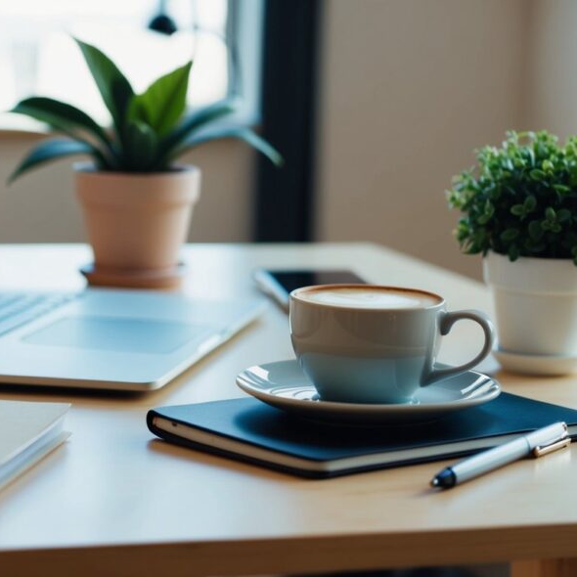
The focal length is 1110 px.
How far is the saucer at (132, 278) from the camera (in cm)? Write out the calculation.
Edges: (80, 272), (184, 272)
Physical size: about 12.3 cm
Size in the image = 184 - 80 = 104 px
Distance from the camera = focal length * physical size / size in the image = 1110 * 12.3 / 104 = 131.3 cm
